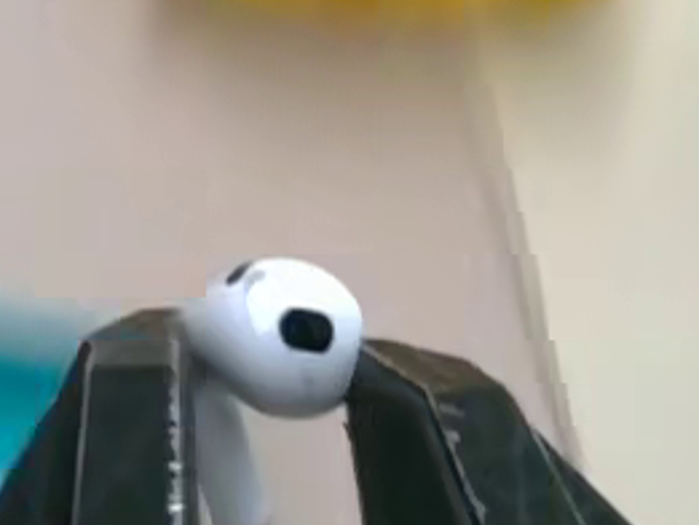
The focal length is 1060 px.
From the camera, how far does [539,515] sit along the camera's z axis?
0.228 ft

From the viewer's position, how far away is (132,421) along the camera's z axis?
0.237ft

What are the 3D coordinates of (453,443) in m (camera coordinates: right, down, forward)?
(0.007, 0.012, 0.074)

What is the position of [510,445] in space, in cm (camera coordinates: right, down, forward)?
(1.1, 1.3, 7.5)

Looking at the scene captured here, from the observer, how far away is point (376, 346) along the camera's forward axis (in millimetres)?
98

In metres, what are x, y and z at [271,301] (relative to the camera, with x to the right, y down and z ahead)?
(-0.007, 0.003, 0.095)

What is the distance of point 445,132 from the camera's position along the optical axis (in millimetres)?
333

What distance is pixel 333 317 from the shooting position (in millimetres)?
96

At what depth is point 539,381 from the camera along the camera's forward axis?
320 millimetres

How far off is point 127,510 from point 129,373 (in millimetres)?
17

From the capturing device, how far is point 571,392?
324 mm

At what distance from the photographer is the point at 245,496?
0.12m

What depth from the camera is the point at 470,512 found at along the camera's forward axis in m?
0.07
